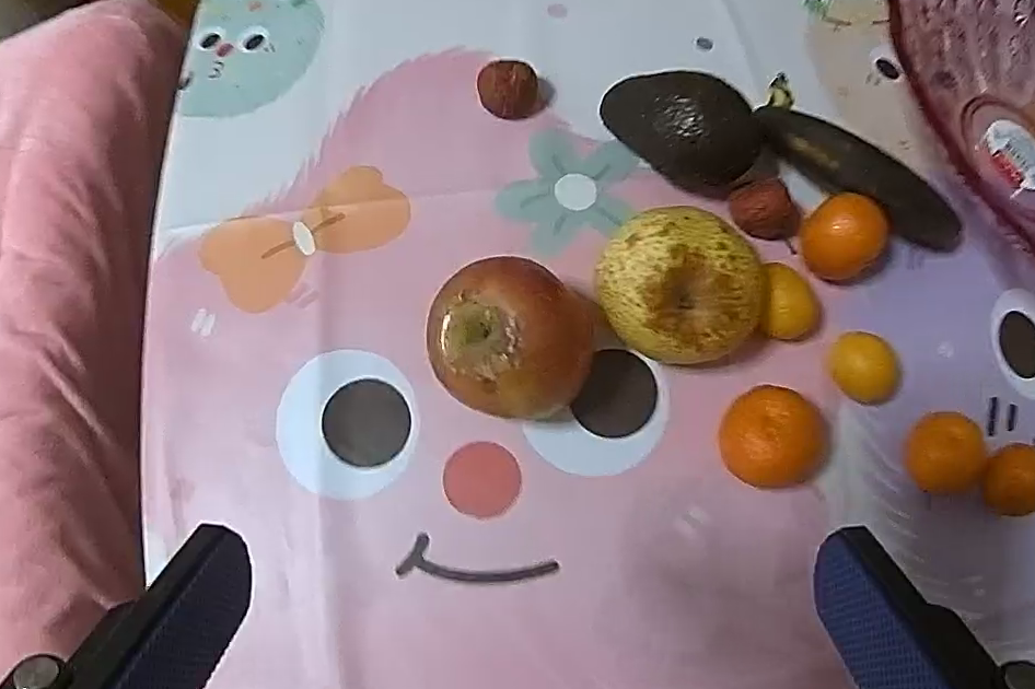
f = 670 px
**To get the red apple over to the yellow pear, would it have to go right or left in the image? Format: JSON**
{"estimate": "right"}

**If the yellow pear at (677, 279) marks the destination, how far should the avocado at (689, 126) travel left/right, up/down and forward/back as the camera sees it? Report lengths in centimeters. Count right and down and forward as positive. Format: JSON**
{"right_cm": -1.6, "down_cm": 7.5, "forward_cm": -3.3}

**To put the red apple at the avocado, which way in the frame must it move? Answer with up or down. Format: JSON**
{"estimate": "up"}

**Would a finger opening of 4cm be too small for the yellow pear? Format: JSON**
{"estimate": true}

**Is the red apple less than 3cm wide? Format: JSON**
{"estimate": false}

